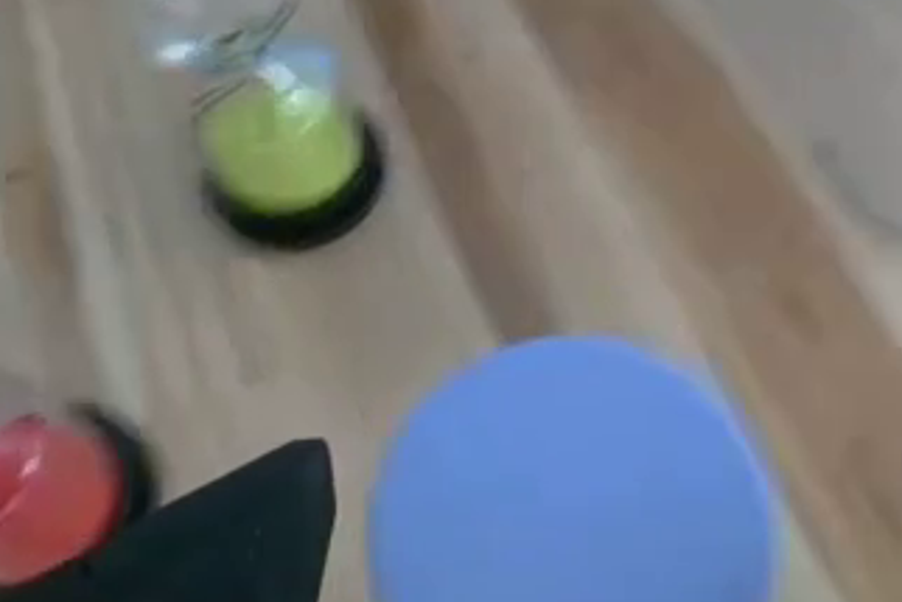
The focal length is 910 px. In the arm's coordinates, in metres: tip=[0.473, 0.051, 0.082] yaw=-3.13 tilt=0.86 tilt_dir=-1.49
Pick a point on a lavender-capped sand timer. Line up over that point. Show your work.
Lavender-capped sand timer: pixel (575, 539)
Going straight down, the gripper lands at: (649, 466)
Gap right in the image ≈ -0.008 m
Gap up in the image ≈ -0.011 m
Image right, in the arm's axes = (cos(yaw), sin(yaw)) = (cos(-3.13), sin(-3.13)) = (-1.000, -0.012)
Image up, in the arm's axes = (-sin(yaw), cos(yaw)) = (0.012, -1.000)
Move = gap right × image right + gap up × image up = -0.008 × (-1.000, -0.012) + (-0.011) × (0.012, -1.000) = (0.008, 0.011) m
Target = tip + move = (0.473, 0.051) + (0.008, 0.011) = (0.481, 0.062) m
Length of the move = √(0.008² + 0.011²) = 0.014 m
Lined up to begin with (within 0.02 m)? 0.014 < 0.02, so yes
